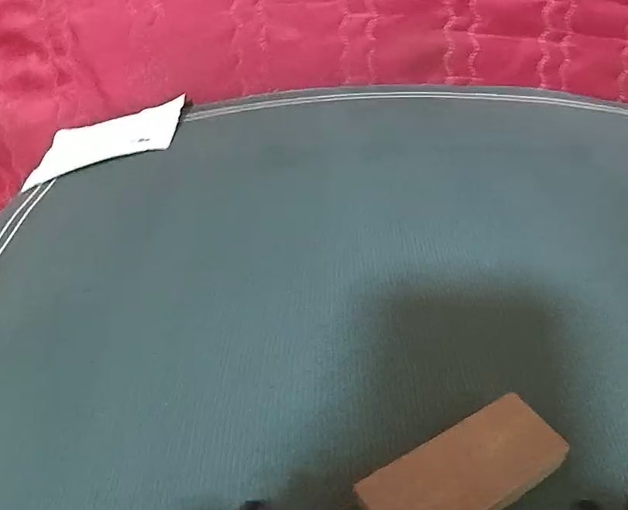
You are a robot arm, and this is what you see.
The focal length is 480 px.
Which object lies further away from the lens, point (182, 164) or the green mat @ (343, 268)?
point (182, 164)

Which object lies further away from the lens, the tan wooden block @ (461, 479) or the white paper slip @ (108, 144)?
the white paper slip

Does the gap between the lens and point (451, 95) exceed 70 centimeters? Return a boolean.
false

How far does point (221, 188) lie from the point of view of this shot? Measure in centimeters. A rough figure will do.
30 centimeters

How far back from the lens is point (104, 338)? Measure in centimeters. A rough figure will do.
20 centimeters

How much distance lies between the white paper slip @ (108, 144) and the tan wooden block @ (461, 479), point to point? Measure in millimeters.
397 millimeters

